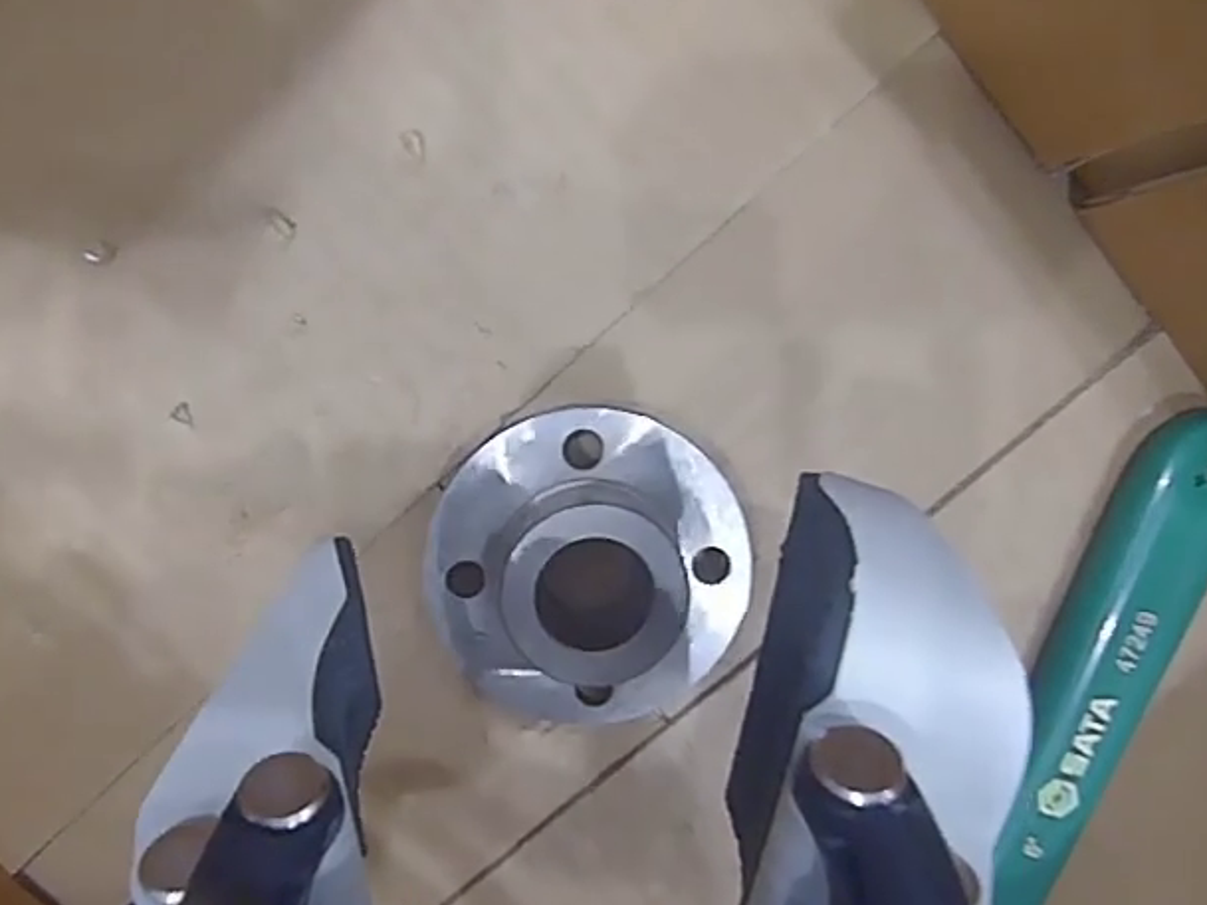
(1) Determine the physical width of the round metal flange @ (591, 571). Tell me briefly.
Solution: 2.2 inches, roughly.
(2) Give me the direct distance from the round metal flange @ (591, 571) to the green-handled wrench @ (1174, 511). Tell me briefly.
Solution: Roughly 4.0 inches in a straight line.
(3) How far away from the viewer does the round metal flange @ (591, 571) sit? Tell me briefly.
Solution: Depth: 6.4 inches.
